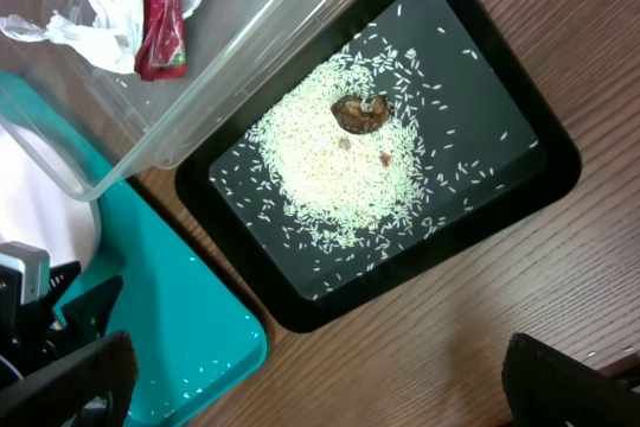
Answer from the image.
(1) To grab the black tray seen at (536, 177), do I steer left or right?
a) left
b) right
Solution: b
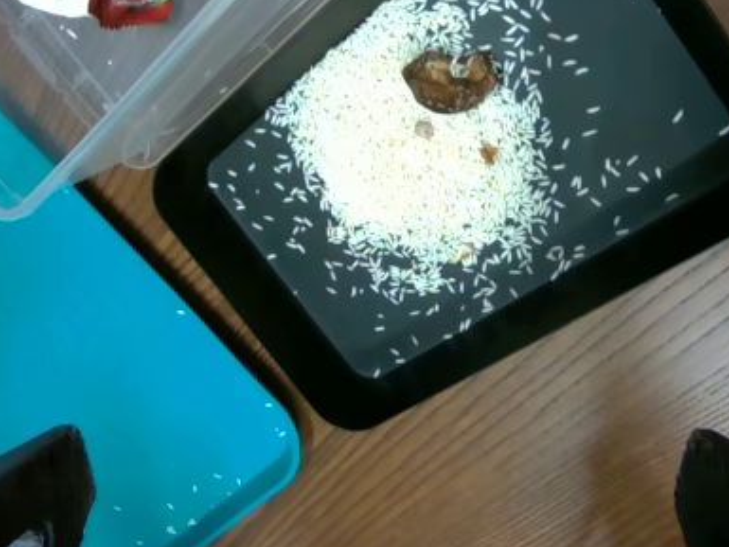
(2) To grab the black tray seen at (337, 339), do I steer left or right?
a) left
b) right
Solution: a
